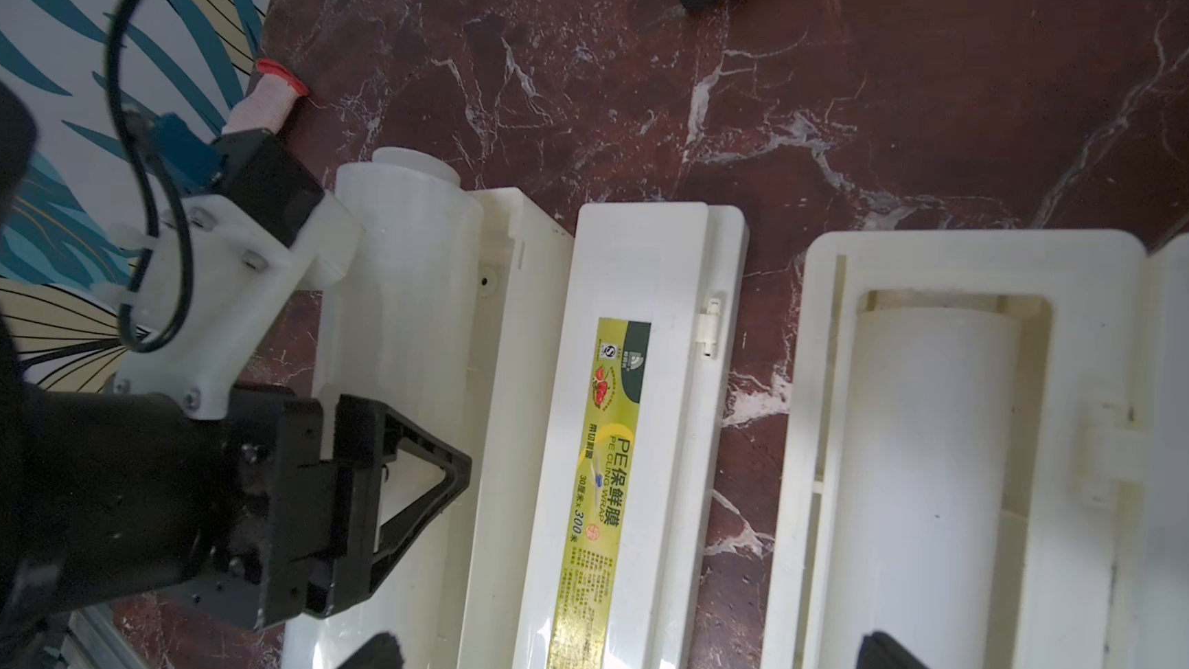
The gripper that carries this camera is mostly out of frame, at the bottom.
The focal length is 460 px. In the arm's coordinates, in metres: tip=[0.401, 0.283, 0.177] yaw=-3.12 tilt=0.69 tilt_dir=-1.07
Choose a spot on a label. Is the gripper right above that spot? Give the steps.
Label: at (607, 446)
Going straight down, the gripper lands at: (739, 540)
Gap right in the image ≈ -0.061 m
Gap up in the image ≈ 0.045 m
Image right, in the arm's axes = (cos(yaw), sin(yaw)) = (cos(-3.12), sin(-3.12)) = (-1.000, -0.022)
Image up, in the arm's axes = (-sin(yaw), cos(yaw)) = (0.022, -1.000)
Move = gap right × image right + gap up × image up = -0.061 × (-1.000, -0.022) + 0.045 × (0.022, -1.000) = (0.062, -0.044) m
Target = tip + move = (0.401, 0.283) + (0.062, -0.044) = (0.463, 0.239) m
Length of the move = √(0.062² + (-0.044)²) = 0.076 m
Lined up (within 0.02 m)? 0.076 ≥ 0.02, so no
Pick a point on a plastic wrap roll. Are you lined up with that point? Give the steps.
Plastic wrap roll: at (928, 411)
Going straight down, the gripper lands at: (739, 540)
Gap right in the image ≈ 0.075 m
Gap up in the image ≈ 0.053 m
Image right, in the arm's axes = (cos(yaw), sin(yaw)) = (cos(-3.12), sin(-3.12)) = (-1.000, -0.022)
Image up, in the arm's axes = (-sin(yaw), cos(yaw)) = (0.022, -1.000)
Move = gap right × image right + gap up × image up = 0.075 × (-1.000, -0.022) + 0.053 × (0.022, -1.000) = (-0.074, -0.055) m
Target = tip + move = (0.401, 0.283) + (-0.074, -0.055) = (0.327, 0.228) m
Length of the move = √((-0.074)² + (-0.055)²) = 0.092 m
Lined up (within 0.02 m)? 0.092 ≥ 0.02, so no
